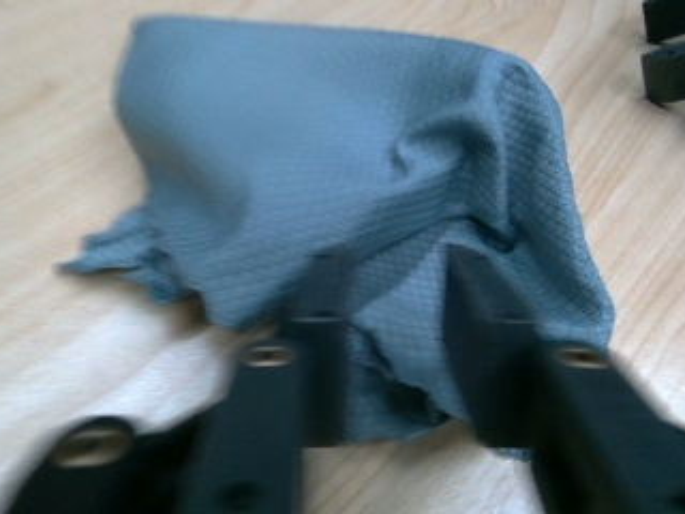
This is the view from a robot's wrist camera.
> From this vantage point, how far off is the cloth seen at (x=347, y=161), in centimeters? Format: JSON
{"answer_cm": 12.9}
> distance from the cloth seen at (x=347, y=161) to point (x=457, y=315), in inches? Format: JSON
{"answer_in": 2.3}
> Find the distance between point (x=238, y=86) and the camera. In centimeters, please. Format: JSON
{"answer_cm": 13.2}
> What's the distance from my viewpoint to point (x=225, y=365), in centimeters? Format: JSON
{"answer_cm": 12.8}
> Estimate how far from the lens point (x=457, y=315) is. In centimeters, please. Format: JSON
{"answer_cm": 8.9}
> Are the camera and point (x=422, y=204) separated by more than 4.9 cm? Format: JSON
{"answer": true}
